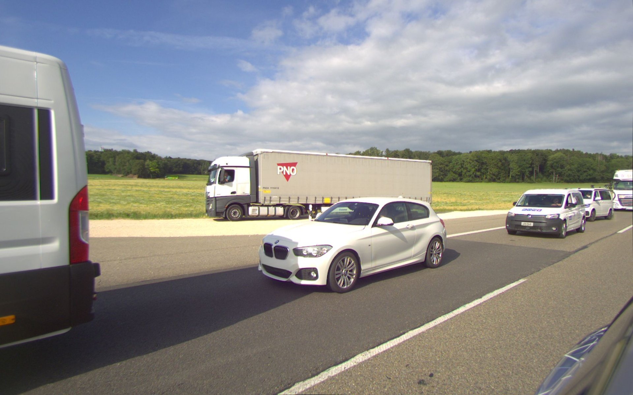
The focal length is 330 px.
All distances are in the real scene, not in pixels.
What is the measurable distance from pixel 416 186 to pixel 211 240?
1775 centimetres

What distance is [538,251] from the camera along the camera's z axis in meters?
8.60

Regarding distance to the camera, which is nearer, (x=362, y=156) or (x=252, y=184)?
(x=252, y=184)

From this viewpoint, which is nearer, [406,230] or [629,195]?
[406,230]

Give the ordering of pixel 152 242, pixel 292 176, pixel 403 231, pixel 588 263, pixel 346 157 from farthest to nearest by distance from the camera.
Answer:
pixel 346 157, pixel 292 176, pixel 152 242, pixel 588 263, pixel 403 231

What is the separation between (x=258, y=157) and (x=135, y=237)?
9.26 m

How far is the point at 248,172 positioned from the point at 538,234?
46.3 feet

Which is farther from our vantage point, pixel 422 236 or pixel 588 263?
pixel 588 263

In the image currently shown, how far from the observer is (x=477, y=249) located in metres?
8.78

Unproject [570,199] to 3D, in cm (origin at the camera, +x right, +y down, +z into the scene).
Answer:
(1066, 22, 1353)

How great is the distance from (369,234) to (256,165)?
15426 millimetres

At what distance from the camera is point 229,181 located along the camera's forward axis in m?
18.6

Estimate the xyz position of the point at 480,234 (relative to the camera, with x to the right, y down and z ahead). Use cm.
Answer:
(629, 148, 1223)

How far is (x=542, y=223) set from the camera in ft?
37.7

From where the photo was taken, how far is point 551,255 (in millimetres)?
8076

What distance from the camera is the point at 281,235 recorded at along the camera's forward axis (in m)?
5.30

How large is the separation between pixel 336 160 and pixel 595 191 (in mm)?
15587

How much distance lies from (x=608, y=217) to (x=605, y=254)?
58.0 feet

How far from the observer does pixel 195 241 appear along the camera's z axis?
10.2 metres

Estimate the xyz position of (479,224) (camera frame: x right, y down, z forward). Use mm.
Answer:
(8222, 1480, 16134)

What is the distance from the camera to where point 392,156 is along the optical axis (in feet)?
75.7

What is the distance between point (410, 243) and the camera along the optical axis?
6107 mm

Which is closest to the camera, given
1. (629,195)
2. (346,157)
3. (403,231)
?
(403,231)
